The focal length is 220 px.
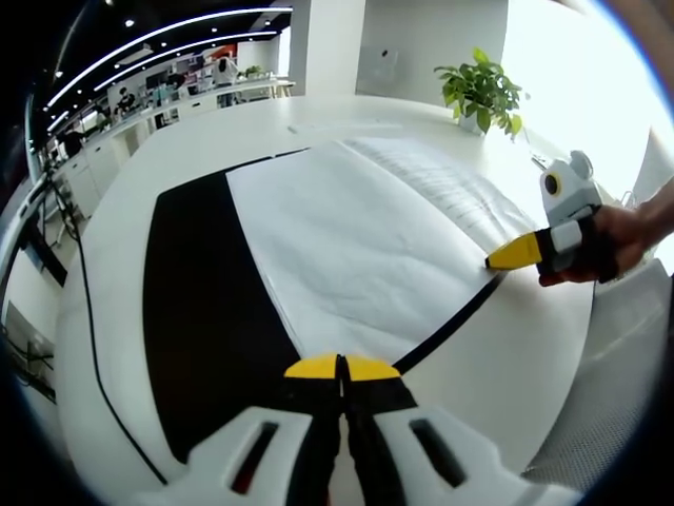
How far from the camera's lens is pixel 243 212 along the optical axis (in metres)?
0.208

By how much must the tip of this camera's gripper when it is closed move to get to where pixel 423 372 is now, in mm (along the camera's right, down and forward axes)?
(49, 17, 2)

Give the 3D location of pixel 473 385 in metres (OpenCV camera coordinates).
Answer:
(0.089, 0.088, 0.109)

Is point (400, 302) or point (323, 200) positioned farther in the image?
point (323, 200)

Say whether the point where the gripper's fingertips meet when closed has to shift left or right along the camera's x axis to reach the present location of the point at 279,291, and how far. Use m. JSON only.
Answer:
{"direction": "left", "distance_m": 0.046}

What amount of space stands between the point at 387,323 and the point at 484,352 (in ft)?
0.264

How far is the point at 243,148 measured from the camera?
0.335 m

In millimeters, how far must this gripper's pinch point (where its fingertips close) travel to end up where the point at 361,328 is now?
24

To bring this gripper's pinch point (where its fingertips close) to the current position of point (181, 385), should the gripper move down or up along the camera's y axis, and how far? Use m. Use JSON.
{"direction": "down", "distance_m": 0.025}

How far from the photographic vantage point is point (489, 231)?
0.206 metres

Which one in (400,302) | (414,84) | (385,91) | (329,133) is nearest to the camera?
(400,302)

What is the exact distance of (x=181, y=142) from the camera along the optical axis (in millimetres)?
393

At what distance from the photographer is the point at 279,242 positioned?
181 mm

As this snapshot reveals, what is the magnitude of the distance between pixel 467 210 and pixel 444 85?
814mm

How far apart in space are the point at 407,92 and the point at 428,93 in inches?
13.55

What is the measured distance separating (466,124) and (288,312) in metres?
0.920

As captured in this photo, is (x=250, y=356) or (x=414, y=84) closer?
(x=250, y=356)

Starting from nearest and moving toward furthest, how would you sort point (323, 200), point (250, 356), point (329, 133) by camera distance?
point (250, 356) < point (323, 200) < point (329, 133)

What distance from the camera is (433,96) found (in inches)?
81.97

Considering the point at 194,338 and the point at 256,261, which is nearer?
the point at 194,338

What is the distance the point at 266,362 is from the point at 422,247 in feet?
0.498

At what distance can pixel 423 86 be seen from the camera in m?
2.102

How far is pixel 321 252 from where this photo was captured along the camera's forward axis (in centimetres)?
17.6

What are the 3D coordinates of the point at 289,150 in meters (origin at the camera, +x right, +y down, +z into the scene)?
(-0.082, -0.165, 0.325)

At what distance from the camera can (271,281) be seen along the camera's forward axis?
0.507 feet

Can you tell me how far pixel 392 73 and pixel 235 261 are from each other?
342.9cm

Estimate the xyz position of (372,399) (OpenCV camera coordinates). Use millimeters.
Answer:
(12, 53, 67)
